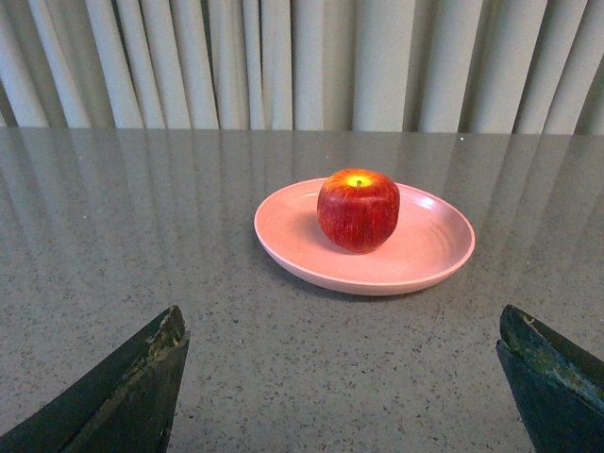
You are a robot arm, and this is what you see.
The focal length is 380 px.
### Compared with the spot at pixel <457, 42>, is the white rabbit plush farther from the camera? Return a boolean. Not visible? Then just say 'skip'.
skip

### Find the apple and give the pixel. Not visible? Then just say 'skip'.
<358, 210>

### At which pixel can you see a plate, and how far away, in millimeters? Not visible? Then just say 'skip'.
<427, 251>, 340 millimeters

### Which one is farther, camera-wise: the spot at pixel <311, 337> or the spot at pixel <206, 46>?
spot at pixel <206, 46>

